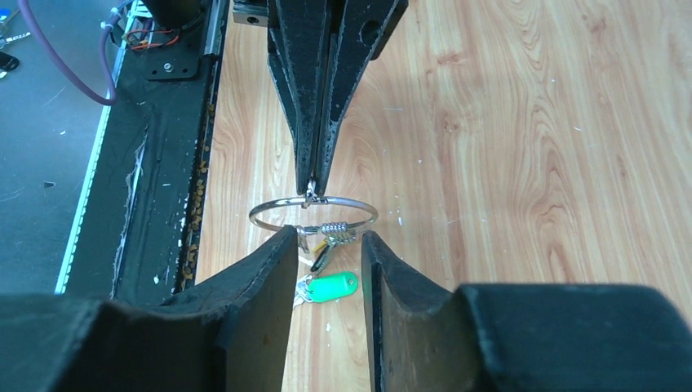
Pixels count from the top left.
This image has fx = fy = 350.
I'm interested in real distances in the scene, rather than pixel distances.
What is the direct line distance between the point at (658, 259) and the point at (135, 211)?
Roughly 0.53 m
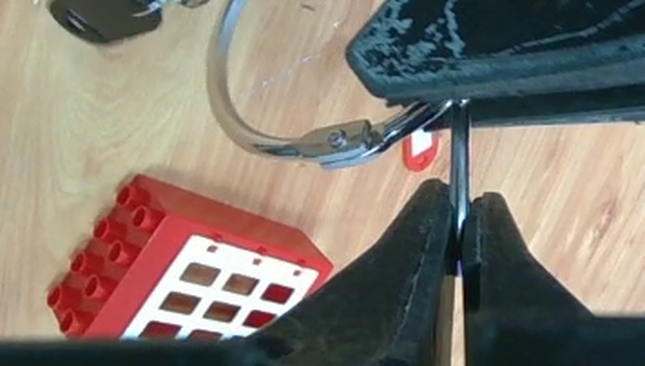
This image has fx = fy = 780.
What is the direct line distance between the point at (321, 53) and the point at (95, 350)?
Roughly 0.32 m
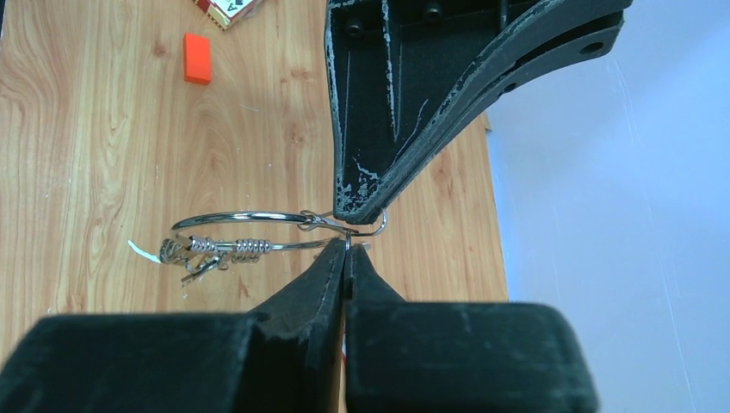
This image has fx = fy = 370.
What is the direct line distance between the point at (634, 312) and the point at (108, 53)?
Roughly 0.74 m
